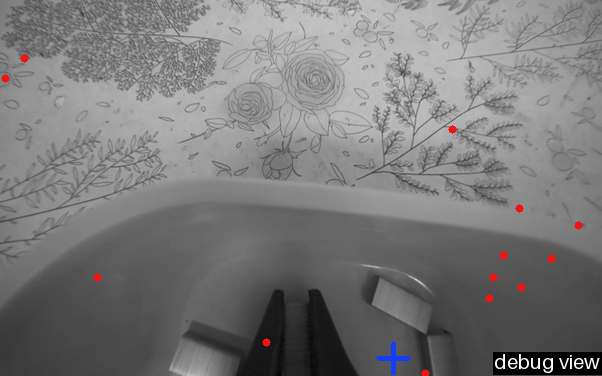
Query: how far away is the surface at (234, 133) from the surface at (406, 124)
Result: Approximately 0.102 m.
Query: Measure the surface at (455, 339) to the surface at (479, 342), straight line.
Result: Approximately 0.009 m.
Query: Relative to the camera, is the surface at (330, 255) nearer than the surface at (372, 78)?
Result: Yes.
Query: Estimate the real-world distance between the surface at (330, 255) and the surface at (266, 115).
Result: Approximately 0.081 m.
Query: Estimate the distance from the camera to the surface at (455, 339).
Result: Approximately 0.096 m.
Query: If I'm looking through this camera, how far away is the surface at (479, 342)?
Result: Approximately 0.092 m.
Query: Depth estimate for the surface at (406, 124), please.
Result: Approximately 0.127 m.
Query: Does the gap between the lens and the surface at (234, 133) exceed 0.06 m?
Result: Yes.
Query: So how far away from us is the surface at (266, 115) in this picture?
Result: Approximately 0.124 m.
